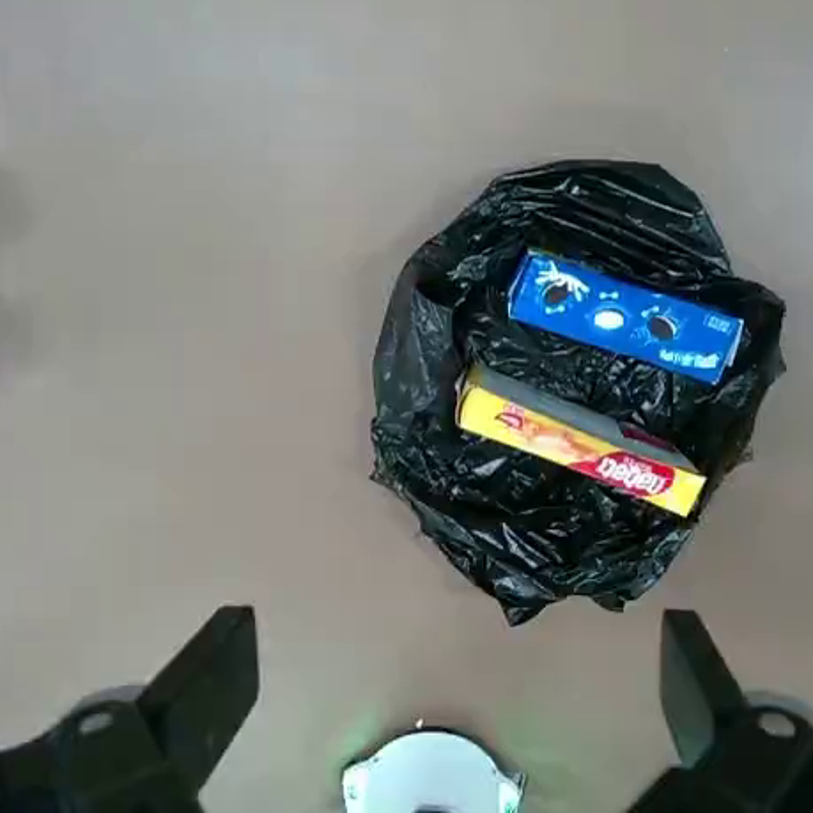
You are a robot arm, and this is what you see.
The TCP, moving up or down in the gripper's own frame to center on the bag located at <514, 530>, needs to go 12.0cm down.
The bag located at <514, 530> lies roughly 44.7cm from the fingertips.
